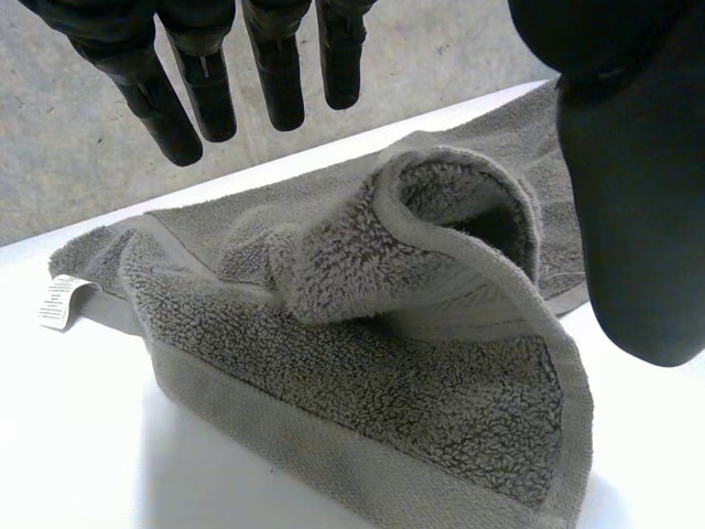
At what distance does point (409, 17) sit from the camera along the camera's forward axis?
78.1 cm

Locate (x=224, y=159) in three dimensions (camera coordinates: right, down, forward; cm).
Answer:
(-21.0, -17.7, 70.0)

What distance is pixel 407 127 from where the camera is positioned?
0.787m

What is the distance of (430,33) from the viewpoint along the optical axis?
811 mm

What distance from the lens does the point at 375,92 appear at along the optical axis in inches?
31.15

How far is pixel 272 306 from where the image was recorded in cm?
19.7

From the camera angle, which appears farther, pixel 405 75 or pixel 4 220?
pixel 405 75

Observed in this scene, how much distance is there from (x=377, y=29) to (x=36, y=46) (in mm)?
513

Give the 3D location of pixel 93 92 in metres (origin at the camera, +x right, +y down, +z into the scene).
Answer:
(-0.360, -0.244, 0.593)

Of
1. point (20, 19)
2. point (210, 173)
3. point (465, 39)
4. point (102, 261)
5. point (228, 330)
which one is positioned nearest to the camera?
point (228, 330)

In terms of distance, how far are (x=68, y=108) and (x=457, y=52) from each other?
685mm

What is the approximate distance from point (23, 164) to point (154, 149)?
0.167m

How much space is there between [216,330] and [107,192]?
1.819 ft

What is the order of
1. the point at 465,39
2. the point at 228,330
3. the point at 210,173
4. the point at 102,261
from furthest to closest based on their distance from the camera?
the point at 465,39, the point at 210,173, the point at 102,261, the point at 228,330

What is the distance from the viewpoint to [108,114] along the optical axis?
1.994 feet

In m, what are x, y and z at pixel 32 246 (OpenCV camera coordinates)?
(-0.424, -0.029, 0.565)

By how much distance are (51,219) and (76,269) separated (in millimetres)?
372

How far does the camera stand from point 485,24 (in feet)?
2.832

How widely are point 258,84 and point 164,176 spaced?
0.687ft

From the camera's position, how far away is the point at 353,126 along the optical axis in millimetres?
790

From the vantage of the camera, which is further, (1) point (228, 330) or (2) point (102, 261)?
(2) point (102, 261)

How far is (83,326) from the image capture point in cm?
27.6

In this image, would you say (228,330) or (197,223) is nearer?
(228,330)
